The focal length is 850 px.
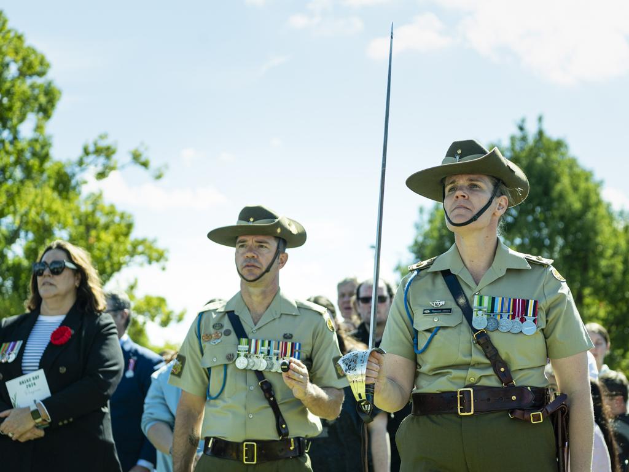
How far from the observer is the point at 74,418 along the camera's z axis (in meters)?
6.02

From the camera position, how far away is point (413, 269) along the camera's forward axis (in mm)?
4520

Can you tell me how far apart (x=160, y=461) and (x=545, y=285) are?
4499 mm

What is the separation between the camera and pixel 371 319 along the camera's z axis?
3.73 m

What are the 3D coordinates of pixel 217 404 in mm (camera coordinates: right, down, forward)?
(-610, 1057, 5301)

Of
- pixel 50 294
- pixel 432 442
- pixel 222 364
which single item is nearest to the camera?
pixel 432 442

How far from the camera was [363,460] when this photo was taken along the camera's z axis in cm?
439

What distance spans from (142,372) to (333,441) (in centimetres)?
252

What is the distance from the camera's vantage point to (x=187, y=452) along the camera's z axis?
18.0 feet

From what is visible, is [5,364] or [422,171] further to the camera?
[5,364]

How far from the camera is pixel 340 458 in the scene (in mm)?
6176

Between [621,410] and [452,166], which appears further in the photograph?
[621,410]

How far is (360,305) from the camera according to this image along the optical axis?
7328 millimetres

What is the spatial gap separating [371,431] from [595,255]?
1068 inches

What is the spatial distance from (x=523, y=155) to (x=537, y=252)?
4974 millimetres

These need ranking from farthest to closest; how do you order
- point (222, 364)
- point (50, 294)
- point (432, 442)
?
point (50, 294)
point (222, 364)
point (432, 442)

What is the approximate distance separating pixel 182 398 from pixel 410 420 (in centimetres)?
189

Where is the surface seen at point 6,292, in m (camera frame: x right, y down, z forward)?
(-6.94, 1.28, 19.05)

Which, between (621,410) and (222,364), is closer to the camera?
(222,364)

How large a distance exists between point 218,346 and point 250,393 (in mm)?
398

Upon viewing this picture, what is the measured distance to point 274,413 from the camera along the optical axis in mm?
5168

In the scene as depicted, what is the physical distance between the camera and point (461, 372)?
13.3ft

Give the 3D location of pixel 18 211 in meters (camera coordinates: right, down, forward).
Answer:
(-6.47, -0.54, 18.47)
